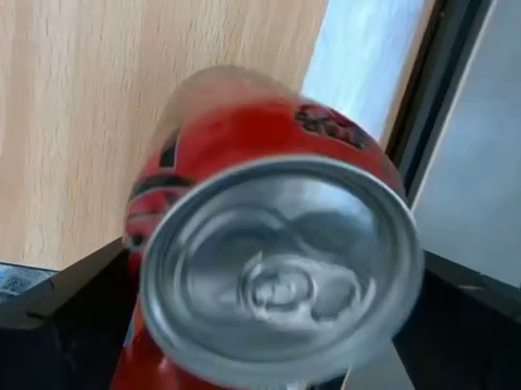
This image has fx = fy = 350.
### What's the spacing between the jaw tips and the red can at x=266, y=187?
4.9cm.

